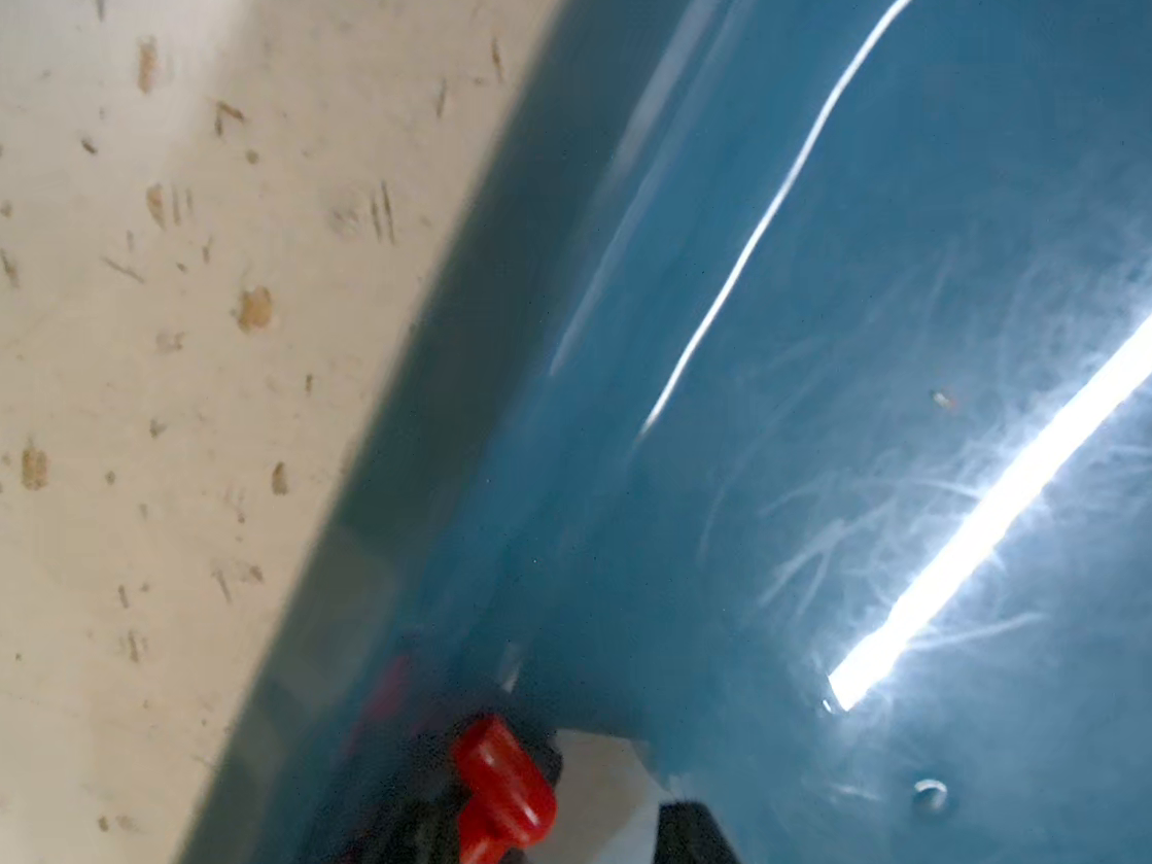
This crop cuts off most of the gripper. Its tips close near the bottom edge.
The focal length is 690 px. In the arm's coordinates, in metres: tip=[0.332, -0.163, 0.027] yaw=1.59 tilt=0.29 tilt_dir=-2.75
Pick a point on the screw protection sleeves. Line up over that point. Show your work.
Screw protection sleeves: pixel (504, 789)
Spot straight below the gripper: (562, 791)
Gap right in the image ≈ -0.008 m
Gap up in the image ≈ 0.002 m
Image right, in the arm's axes = (cos(yaw), sin(yaw)) = (cos(1.59), sin(1.59)) = (-0.019, 1.000)
Image up, in the arm's axes = (-sin(yaw), cos(yaw)) = (-1.000, -0.019)
Move = gap right * image right + gap up * image up = -0.008 * (-0.019, 1.000) + 0.002 * (-1.000, -0.019) = (-0.002, -0.008) m
New position = tip + move = (0.332, -0.163) + (-0.002, -0.008) = (0.330, -0.171) m
Length of the move = sqrt((-0.002)^2 + (-0.008)^2) = 0.008 m
Lined up before moving (within 0.02 m)? 0.008 < 0.02, so yes
